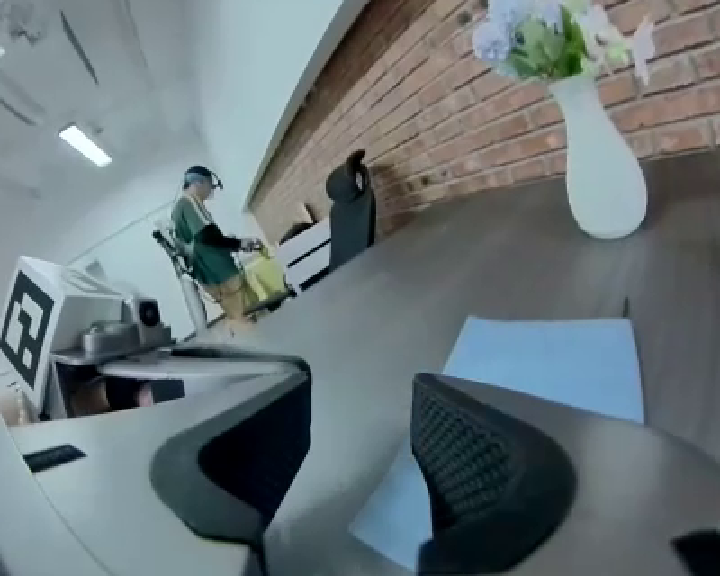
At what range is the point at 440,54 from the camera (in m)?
0.54

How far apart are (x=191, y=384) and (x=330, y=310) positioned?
437 mm

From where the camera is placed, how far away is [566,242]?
320 millimetres

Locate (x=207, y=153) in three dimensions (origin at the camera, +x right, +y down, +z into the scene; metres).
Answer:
(-2.361, -1.978, 3.520)

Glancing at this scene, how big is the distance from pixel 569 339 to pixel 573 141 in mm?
240

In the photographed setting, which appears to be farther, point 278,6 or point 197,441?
point 278,6

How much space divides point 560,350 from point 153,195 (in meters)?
4.64

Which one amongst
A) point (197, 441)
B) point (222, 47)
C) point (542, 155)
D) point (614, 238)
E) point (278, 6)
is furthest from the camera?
point (222, 47)

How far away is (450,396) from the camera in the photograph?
0.274ft

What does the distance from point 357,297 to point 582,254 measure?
386 mm

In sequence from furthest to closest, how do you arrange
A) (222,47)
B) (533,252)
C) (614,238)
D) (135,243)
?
(135,243) → (222,47) → (533,252) → (614,238)

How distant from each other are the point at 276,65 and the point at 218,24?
0.79 m

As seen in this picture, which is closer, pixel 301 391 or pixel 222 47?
pixel 301 391

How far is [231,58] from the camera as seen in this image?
120.0cm

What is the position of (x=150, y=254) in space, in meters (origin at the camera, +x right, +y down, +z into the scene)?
(-3.034, -0.383, 3.369)

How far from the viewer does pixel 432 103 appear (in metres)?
0.67

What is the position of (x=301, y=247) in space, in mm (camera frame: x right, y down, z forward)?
(-305, -205, 1381)

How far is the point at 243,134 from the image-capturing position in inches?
68.91

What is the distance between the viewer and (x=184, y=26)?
151.7 cm

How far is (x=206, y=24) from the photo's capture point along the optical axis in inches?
46.25

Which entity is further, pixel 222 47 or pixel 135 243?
pixel 135 243

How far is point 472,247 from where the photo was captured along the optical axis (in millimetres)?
465

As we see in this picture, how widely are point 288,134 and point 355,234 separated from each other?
102.8cm
